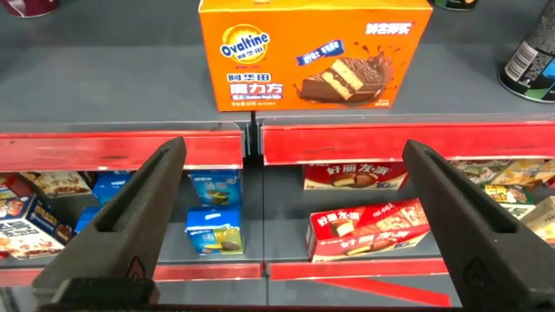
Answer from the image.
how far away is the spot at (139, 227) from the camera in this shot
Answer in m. 0.081 meters
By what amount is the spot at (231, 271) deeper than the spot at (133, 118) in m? 0.339 meters
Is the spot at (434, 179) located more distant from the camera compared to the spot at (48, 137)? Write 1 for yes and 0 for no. 0
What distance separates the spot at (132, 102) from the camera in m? 0.300 meters
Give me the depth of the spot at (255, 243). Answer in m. 0.636 meters
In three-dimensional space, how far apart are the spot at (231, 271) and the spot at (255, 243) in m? 0.078 meters
